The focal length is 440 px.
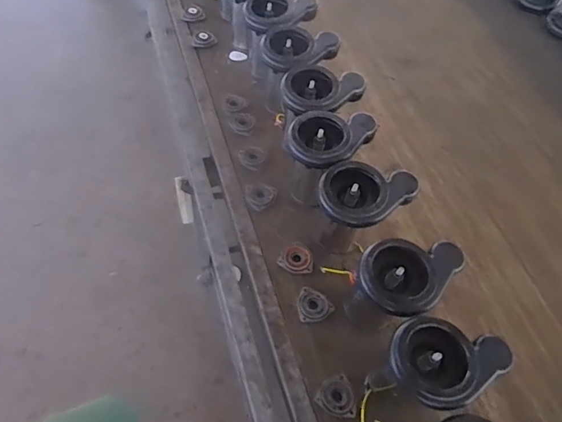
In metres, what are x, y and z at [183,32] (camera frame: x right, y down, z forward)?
(-0.280, -0.503, 1.224)

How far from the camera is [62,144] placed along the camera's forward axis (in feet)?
6.74

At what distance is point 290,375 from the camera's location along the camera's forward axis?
0.78 metres

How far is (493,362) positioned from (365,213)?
0.28m

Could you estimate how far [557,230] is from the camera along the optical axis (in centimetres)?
98.7

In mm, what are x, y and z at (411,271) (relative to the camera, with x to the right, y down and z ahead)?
(207, 97, 722)

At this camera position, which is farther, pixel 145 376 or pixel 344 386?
pixel 145 376

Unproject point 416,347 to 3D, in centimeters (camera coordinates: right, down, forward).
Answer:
(19.9, 20.4, 67.0)

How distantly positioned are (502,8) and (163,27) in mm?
984

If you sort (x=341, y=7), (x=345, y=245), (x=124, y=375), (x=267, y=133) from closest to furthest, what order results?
(x=345, y=245) < (x=267, y=133) < (x=341, y=7) < (x=124, y=375)

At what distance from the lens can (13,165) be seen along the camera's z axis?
1.95 m

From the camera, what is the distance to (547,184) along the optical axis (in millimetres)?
1031

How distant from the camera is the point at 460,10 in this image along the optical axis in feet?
4.30

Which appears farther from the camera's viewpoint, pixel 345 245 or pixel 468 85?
pixel 468 85

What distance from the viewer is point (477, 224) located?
3.130ft

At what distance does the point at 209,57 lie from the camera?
1187 millimetres

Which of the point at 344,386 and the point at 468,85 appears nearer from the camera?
the point at 344,386

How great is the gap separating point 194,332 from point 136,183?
0.72 m

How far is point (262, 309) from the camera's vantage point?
84.2 cm

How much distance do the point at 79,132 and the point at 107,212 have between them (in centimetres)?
56.5

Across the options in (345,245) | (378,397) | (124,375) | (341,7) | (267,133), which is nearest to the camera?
(378,397)

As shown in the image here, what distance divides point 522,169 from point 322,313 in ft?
1.92

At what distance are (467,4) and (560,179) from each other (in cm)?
60.9
